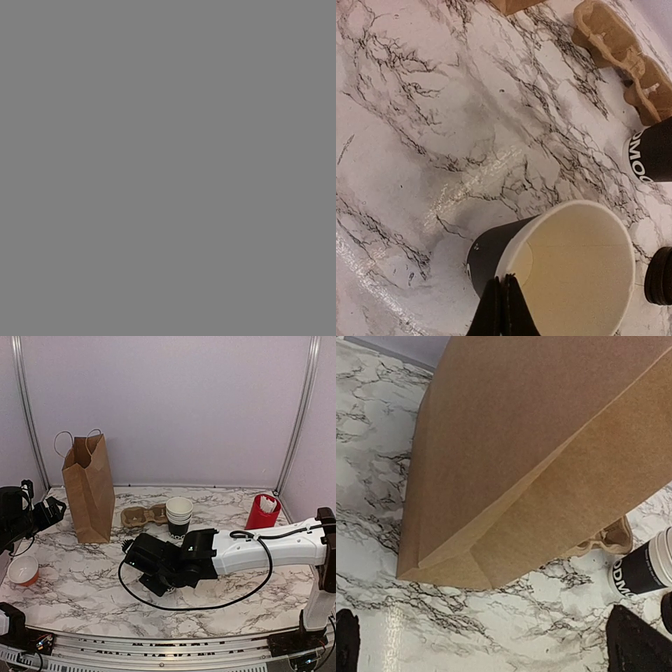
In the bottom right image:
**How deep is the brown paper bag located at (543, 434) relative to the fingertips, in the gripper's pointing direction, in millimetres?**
66 mm

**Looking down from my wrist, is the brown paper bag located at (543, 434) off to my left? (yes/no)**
no

